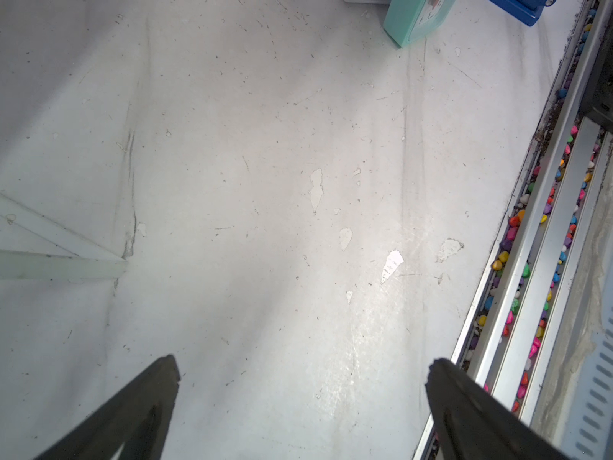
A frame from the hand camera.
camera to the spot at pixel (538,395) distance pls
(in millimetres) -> Roughly 228 millimetres from the viewpoint.
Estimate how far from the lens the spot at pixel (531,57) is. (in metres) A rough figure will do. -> It's roughly 0.28 metres from the lens.
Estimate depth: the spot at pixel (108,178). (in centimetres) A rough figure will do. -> About 20 centimetres from the camera.
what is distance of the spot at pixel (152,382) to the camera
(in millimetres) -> About 80 millimetres.
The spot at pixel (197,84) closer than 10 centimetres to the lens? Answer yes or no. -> No
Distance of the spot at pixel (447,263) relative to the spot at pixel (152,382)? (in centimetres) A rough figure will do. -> Roughly 23 centimetres.
